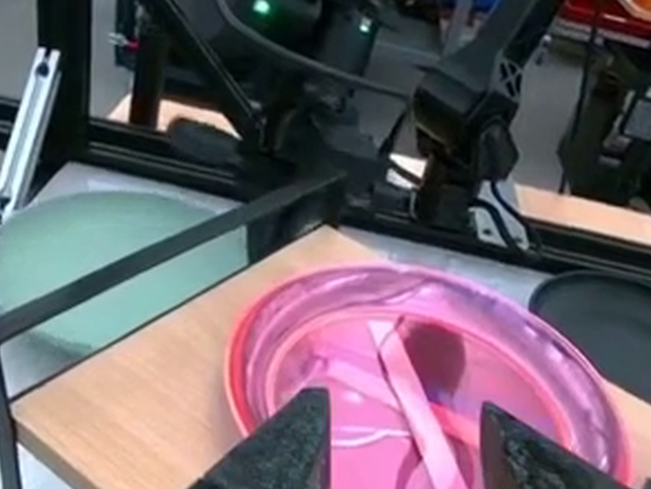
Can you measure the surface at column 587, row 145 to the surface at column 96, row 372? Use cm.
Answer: Around 283.2 cm.
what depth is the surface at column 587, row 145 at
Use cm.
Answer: Roughly 283.2 cm.
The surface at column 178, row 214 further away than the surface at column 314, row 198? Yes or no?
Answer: Yes
